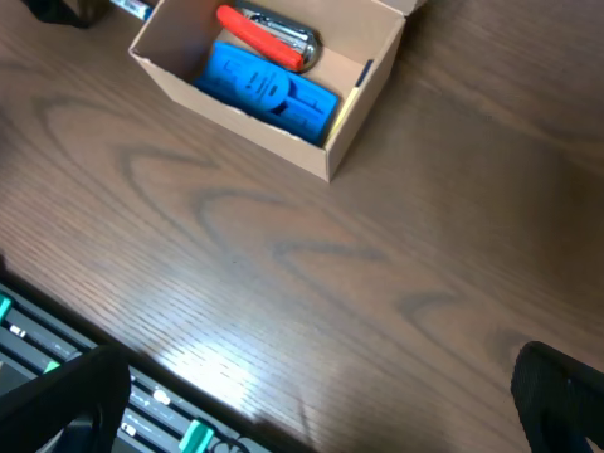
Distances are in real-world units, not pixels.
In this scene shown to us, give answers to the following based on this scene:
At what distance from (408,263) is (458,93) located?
7.34 inches

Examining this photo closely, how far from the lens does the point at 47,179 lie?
1.450ft

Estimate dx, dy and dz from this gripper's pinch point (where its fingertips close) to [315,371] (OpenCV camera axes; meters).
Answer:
(0.010, 0.106, 0.300)

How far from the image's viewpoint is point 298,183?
16.55 inches

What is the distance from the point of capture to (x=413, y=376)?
38.7 cm

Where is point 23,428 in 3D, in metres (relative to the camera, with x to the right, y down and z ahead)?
(-0.045, 0.032, 0.067)

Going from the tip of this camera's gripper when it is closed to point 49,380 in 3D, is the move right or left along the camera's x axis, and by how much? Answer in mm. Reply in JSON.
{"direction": "left", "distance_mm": 49}

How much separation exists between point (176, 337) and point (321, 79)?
11.97 inches

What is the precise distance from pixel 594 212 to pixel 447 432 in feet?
0.85

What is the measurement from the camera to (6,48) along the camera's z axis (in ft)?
1.53

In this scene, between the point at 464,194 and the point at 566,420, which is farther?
the point at 464,194

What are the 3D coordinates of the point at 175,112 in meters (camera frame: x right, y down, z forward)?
(-0.135, -0.122, 0.441)

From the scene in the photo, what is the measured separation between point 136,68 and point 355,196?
0.910 feet

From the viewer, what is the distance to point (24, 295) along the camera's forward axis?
427mm

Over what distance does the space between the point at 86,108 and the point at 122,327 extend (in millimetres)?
238

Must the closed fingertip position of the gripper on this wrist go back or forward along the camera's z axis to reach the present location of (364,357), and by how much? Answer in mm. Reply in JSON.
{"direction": "forward", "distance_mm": 298}

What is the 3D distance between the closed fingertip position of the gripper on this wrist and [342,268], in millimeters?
313

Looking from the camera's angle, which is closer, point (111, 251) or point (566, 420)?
point (566, 420)

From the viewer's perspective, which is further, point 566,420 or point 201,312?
point 201,312

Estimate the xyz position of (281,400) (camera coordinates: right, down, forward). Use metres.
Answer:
(-0.019, 0.168, 0.394)

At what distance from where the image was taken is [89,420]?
8.7 centimetres

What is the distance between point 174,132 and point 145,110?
42 millimetres

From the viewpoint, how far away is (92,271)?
42.5 cm

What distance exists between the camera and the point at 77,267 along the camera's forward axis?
0.43 meters

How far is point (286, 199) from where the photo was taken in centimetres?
41.9
